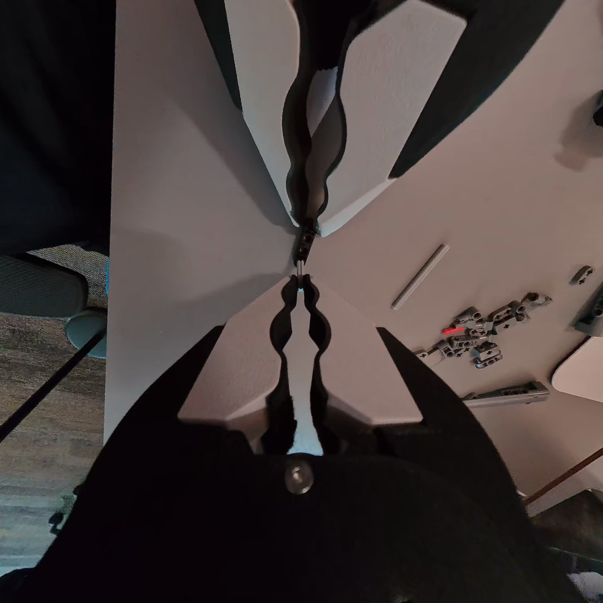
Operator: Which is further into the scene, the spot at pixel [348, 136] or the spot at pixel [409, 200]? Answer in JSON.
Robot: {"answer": "spot at pixel [409, 200]"}
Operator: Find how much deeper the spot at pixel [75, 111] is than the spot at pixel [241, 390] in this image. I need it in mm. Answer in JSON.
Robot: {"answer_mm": 67}
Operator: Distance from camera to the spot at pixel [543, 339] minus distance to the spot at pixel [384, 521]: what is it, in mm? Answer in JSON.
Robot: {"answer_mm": 181}
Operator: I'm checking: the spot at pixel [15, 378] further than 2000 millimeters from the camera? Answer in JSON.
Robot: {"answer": false}
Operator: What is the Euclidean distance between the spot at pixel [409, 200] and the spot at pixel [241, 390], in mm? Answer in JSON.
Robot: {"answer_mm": 148}
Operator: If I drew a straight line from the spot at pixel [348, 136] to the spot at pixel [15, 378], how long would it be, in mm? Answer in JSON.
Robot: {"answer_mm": 1652}
